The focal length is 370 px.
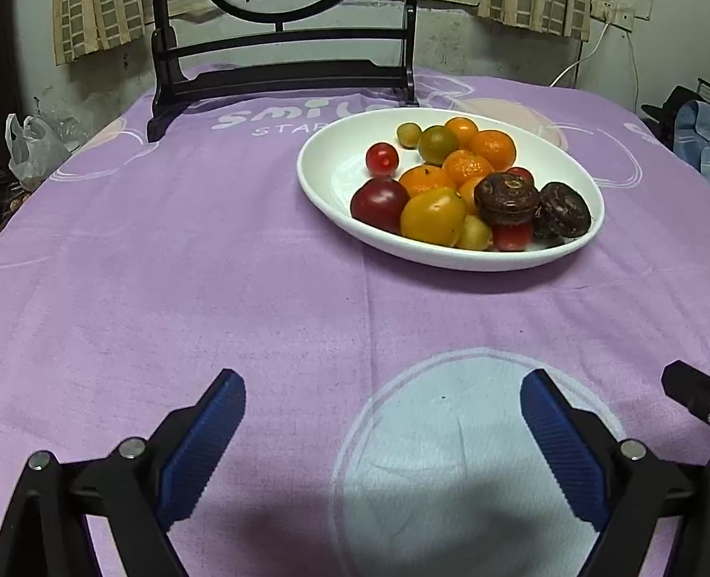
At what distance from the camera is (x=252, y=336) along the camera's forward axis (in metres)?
0.202

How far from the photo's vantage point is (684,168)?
14.08 inches

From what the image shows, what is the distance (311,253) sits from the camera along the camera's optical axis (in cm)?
24.9

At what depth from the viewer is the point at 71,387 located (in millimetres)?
169

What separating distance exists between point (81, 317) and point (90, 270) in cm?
4.6

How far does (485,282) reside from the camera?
0.756 ft

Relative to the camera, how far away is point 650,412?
0.156 metres

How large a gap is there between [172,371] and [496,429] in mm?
171

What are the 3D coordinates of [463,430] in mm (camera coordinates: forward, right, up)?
(164, 51, -68)

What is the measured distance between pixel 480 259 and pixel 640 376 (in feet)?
0.417

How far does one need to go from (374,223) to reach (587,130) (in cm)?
38.8

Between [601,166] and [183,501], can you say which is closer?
[183,501]

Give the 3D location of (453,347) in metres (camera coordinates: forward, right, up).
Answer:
(0.197, 0.053, -0.032)

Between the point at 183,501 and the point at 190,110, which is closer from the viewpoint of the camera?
the point at 183,501

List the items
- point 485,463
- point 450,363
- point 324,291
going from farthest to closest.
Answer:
point 324,291 > point 450,363 > point 485,463

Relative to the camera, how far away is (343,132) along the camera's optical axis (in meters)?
0.333

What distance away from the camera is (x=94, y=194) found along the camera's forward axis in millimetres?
301

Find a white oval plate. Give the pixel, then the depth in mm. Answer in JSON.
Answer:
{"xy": [333, 170], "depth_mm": 309}
